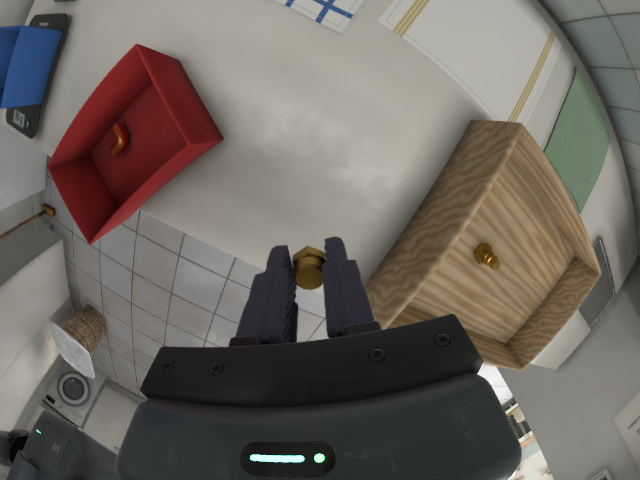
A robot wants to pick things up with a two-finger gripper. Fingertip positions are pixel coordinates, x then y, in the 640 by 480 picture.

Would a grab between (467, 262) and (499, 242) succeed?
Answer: Yes

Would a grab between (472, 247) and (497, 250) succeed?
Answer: Yes

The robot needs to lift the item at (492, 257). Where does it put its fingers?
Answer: [[465, 268], [500, 238]]

